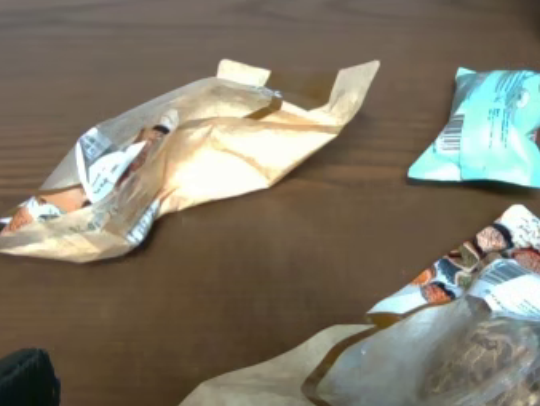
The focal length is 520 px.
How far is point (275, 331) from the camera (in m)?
0.25
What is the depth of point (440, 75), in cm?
40.3
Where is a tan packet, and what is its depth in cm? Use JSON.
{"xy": [203, 146], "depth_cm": 28.8}
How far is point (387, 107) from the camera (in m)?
0.38
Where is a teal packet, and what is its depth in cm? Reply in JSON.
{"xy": [508, 101], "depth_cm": 30.4}
